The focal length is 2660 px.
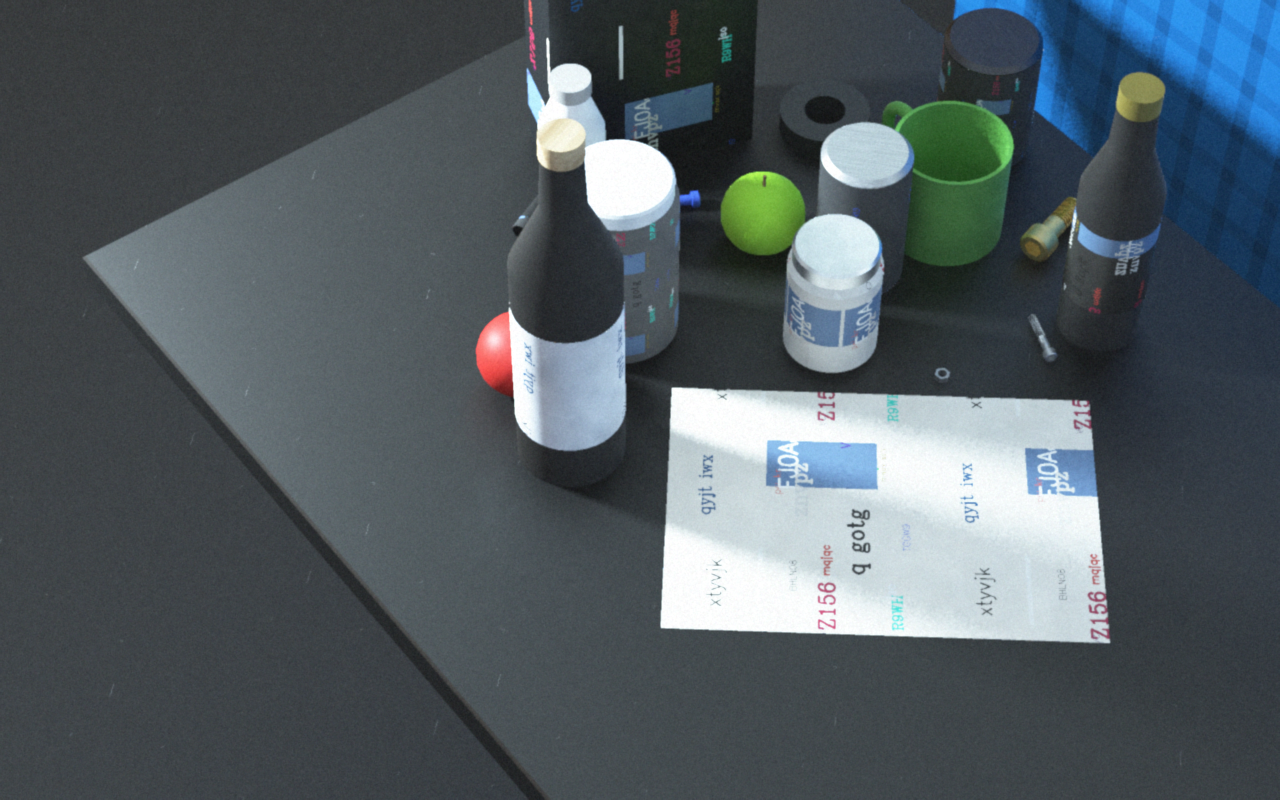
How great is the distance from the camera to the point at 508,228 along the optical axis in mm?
2006

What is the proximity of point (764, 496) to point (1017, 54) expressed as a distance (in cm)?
39.8

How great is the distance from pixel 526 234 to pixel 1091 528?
0.44 m

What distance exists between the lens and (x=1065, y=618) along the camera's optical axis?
1.77 m

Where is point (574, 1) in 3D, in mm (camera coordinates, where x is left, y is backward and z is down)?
(47, -1899, -284)

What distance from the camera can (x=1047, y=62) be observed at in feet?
8.05

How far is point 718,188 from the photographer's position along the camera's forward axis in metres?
2.03

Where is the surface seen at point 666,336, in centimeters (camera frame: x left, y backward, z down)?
(-1.9, -191.2, -4.6)

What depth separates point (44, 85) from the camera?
337.0 cm

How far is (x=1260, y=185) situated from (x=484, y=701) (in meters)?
0.92

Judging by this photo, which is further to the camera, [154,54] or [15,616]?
[154,54]

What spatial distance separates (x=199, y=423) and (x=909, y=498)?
4.451ft

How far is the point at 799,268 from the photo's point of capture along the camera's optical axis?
1847 mm

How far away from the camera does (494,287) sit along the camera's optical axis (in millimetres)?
1967

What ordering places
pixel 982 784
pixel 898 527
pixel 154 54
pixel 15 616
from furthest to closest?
pixel 154 54
pixel 15 616
pixel 898 527
pixel 982 784

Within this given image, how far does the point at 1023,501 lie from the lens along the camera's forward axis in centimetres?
183.5

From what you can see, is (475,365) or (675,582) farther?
(475,365)
